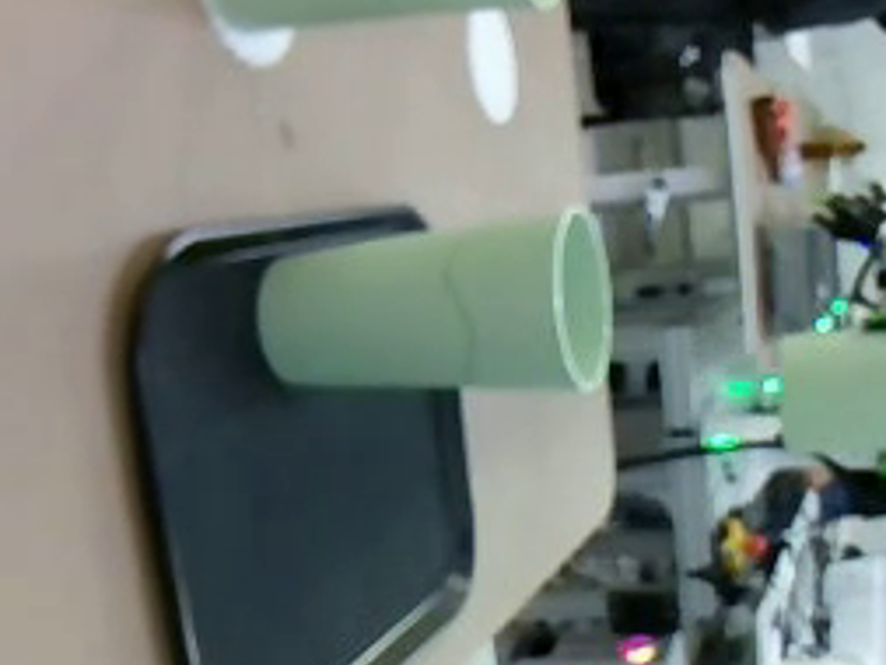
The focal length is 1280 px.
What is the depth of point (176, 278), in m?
0.548
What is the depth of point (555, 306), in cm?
56.2
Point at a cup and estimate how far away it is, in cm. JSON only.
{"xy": [499, 302], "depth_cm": 56.9}
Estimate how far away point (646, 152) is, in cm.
369.5
